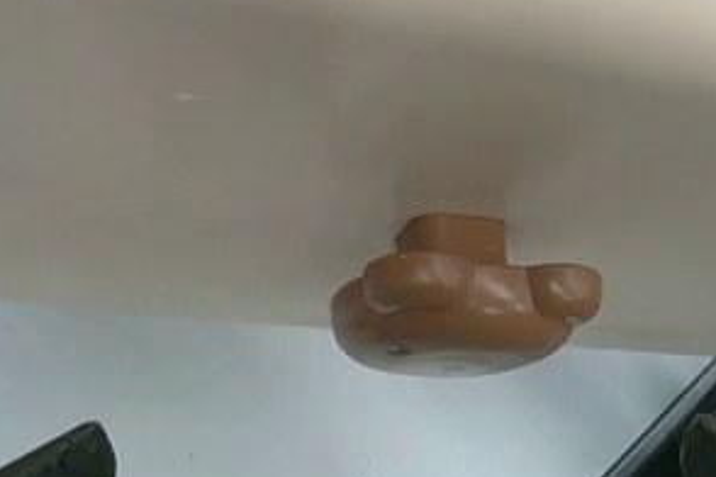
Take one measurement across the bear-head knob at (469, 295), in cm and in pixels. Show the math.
True size ~ 5.7 cm
Edge pixels: (334, 295), (600, 295)
Size in pixels = 600 - 334 = 266 px
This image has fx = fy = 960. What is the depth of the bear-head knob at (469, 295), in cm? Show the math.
Depth = focal length * true size / size in pixels = 960 * 5.7 / 266 = 20.6 cm
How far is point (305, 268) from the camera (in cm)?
23.2
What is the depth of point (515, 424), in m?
0.597
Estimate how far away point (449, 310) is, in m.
0.195
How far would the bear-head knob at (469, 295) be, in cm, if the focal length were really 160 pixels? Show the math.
Depth = focal length * true size / size in pixels = 160 * 5.7 / 266 = 3.4 cm
